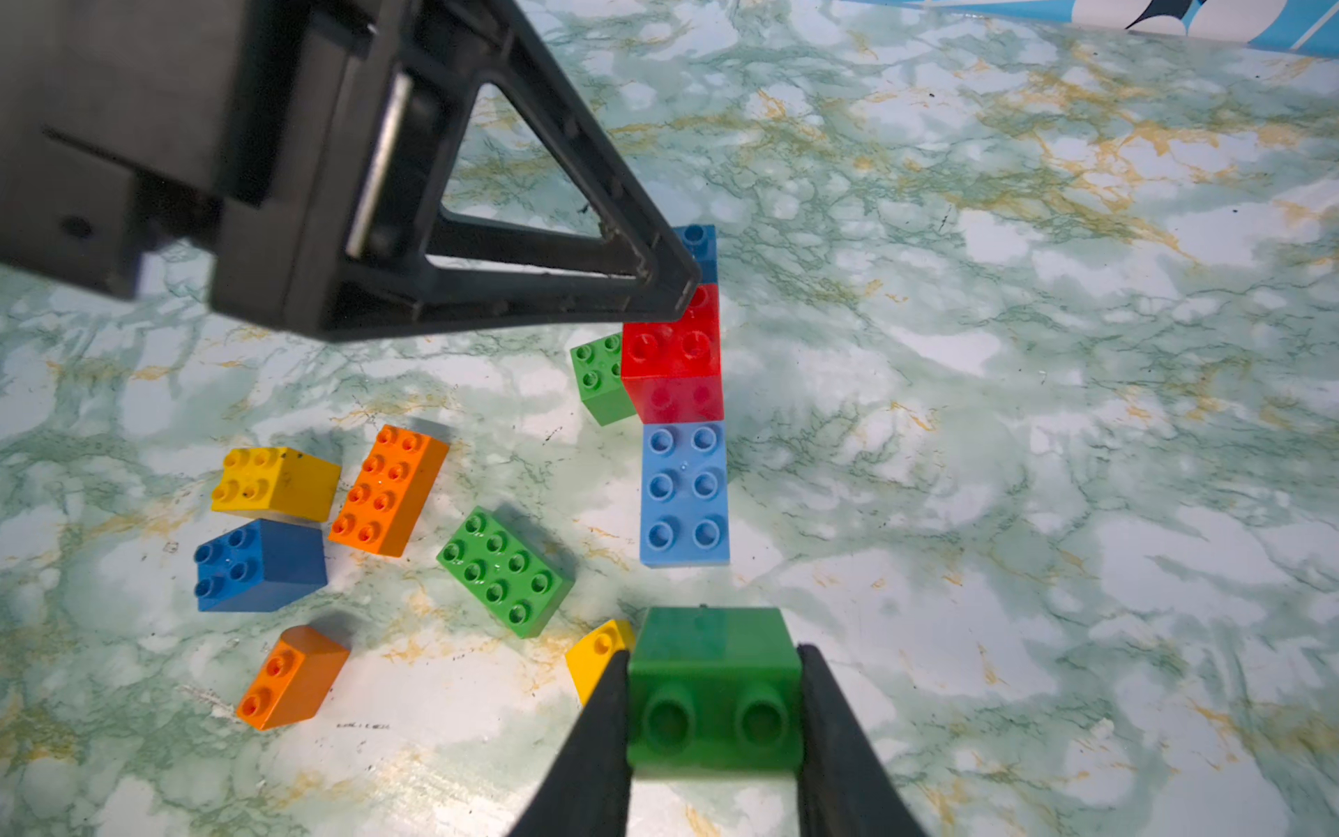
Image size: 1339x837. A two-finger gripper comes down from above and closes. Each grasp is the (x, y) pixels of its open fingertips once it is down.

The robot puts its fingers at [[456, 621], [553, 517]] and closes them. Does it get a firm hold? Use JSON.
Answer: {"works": true}

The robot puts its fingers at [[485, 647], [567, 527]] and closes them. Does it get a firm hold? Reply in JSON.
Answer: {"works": true}

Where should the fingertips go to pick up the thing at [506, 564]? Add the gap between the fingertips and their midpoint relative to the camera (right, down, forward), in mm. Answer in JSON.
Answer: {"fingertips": [[475, 620], [545, 525]], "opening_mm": 55, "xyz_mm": [-97, 79, 246]}

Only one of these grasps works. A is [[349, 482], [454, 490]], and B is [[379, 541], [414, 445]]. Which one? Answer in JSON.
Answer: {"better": "A", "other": "too_narrow"}

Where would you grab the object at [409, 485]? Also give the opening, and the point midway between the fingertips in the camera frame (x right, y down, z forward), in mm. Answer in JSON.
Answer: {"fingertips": [[381, 578], [418, 416]], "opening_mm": 86, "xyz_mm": [-167, 44, 265]}

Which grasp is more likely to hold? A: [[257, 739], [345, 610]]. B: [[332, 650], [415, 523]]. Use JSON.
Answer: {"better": "A", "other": "finger_hits_object"}

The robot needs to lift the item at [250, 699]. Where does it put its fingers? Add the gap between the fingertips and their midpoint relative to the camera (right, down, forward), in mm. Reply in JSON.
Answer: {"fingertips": [[252, 765], [363, 601]], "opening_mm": 75, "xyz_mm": [-191, 124, 231]}

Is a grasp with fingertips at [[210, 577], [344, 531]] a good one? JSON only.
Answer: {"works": true}

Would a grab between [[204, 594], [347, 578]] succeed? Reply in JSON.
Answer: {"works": true}

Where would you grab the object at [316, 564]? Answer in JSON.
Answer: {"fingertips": [[220, 629], [339, 522]]}

